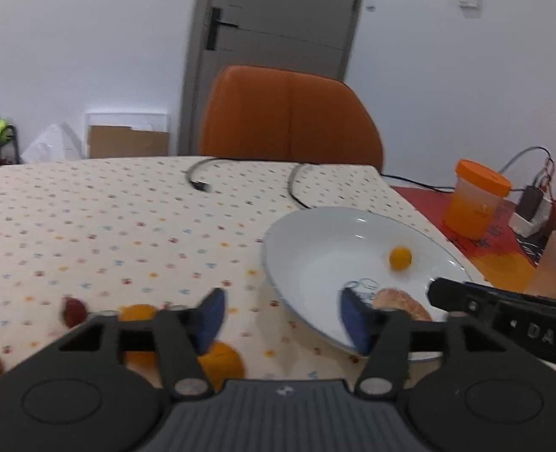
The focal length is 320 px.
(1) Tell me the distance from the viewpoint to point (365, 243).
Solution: Roughly 34.1 centimetres from the viewpoint.
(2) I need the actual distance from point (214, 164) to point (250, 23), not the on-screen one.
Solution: Estimated: 129.2 centimetres.
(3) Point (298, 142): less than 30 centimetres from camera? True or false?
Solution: false
